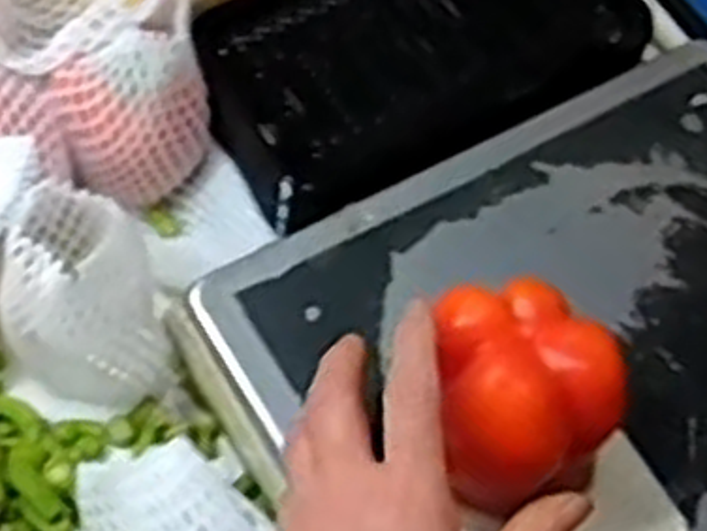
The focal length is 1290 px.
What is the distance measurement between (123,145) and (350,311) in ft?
0.529

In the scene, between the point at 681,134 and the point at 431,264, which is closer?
the point at 431,264

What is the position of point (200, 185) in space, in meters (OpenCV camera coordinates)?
(-0.086, -0.045, 0.713)

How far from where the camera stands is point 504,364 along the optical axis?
20.39 inches

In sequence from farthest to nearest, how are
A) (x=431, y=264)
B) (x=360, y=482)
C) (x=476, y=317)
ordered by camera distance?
(x=431, y=264) > (x=476, y=317) > (x=360, y=482)

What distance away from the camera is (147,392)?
673 mm

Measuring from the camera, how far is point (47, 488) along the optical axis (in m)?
0.626

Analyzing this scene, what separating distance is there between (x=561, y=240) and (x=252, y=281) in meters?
0.155

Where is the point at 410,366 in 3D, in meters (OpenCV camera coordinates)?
(0.021, 0.037, 0.489)

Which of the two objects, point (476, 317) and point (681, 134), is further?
point (681, 134)

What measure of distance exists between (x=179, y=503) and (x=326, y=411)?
0.377 feet

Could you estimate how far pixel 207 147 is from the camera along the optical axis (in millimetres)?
709

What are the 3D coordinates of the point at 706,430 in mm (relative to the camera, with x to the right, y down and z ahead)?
(158, 73, 605)

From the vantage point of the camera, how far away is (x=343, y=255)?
0.619 metres

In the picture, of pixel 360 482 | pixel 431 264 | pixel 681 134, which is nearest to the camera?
pixel 360 482

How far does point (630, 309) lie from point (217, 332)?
0.199 meters

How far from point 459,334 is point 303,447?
0.259ft

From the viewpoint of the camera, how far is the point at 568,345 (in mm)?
529

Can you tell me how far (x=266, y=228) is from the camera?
68.2 centimetres

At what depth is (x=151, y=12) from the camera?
26.53 inches

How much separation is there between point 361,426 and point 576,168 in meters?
0.230

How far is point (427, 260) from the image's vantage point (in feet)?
2.048
